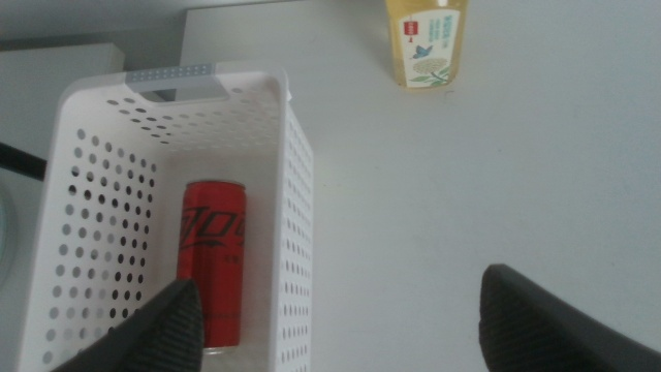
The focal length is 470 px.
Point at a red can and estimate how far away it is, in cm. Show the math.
Position in the image: (210, 264)
Edge pixels: (177, 265), (241, 268)
Size in pixels = sqrt((241 - 177)^2 + (268 - 265)^2) = 64 px
True size: about 5.4 cm
Depth = focal length * true size / size in pixels = 470 * 5.4 / 64 = 39.7 cm
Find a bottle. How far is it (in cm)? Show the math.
Position in the image: (428, 21)
Edge pixels: (391, 44), (461, 44)
Size in pixels = 461 - 391 = 70 px
True size: about 5.4 cm
Depth = focal length * true size / size in pixels = 470 * 5.4 / 70 = 36.3 cm
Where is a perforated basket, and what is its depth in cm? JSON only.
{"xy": [136, 146], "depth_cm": 43.2}
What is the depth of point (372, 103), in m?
0.456
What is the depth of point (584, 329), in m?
0.084
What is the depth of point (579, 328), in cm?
8.5
